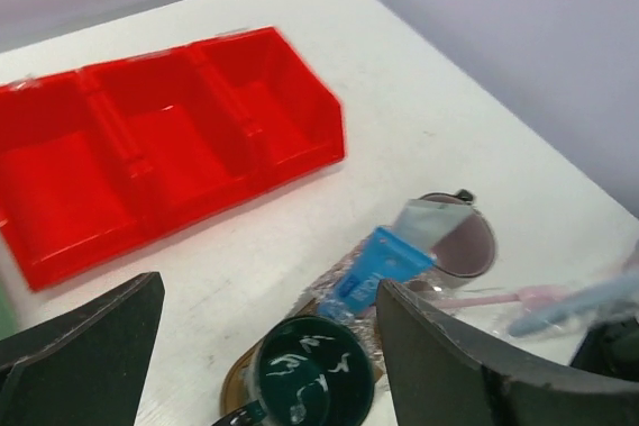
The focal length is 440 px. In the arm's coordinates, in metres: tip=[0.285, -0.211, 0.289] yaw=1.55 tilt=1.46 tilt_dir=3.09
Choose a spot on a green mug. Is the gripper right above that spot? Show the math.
Green mug: pixel (312, 380)
Going straight down, the gripper lands at: (194, 423)
Gap right in the picture: about 0.091 m
Gap up in the picture: about 0.033 m
Picture right, in the arm's axes = (cos(yaw), sin(yaw)) = (cos(1.55), sin(1.55)) = (0.021, 1.000)
Picture up, in the arm's axes = (-sin(yaw), cos(yaw)) = (-1.000, 0.021)
Move = gap right * picture right + gap up * picture up = 0.091 * (0.021, 1.000) + 0.033 * (-1.000, 0.021) = (-0.031, 0.092) m
Goal = tip + move = (0.285, -0.211) + (-0.031, 0.092) = (0.254, -0.119) m
Distance to move = sqrt((-0.031)^2 + 0.092^2) = 0.097 m
Lined up (within 0.02 m)? 0.097 >= 0.02, so no
